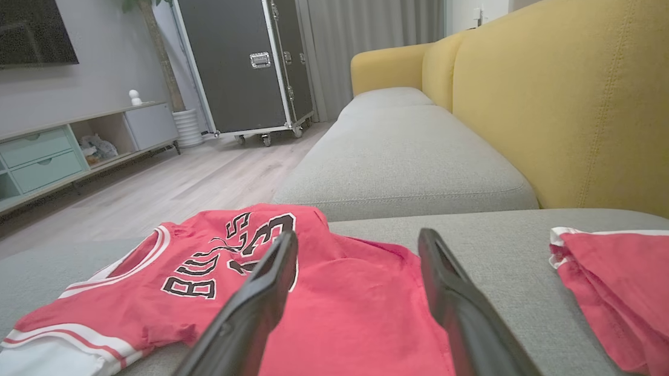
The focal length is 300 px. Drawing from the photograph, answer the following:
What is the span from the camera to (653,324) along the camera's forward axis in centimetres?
14.3

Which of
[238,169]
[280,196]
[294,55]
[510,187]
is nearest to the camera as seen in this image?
[510,187]

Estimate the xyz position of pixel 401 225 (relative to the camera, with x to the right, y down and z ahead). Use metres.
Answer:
(0.091, 0.050, 0.391)

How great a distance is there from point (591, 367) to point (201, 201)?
176.1 cm

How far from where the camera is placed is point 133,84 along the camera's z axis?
9.761 feet

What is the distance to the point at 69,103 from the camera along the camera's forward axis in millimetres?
2358

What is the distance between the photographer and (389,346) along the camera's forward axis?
0.20 m

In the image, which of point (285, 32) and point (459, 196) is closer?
point (459, 196)

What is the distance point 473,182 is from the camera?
21.95 inches

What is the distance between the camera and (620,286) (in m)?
0.17

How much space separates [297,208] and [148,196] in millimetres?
1927

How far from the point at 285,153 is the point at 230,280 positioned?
2.22 metres

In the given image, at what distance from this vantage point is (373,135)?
0.93 metres

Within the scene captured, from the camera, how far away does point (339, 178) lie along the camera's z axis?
0.65 m

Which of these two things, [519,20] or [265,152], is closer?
[519,20]

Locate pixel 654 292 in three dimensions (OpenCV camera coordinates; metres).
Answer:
(0.205, 0.066, 0.165)

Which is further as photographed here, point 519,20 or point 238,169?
point 238,169

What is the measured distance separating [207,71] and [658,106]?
281.3 cm

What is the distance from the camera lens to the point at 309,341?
20.9cm

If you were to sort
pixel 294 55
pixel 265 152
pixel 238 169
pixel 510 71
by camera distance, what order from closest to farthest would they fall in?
pixel 510 71 → pixel 238 169 → pixel 265 152 → pixel 294 55

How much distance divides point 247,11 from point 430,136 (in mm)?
2154

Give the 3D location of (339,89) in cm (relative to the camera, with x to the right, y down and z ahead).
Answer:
(6.0, -114.7, 361.1)

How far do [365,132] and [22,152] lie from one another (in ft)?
6.54
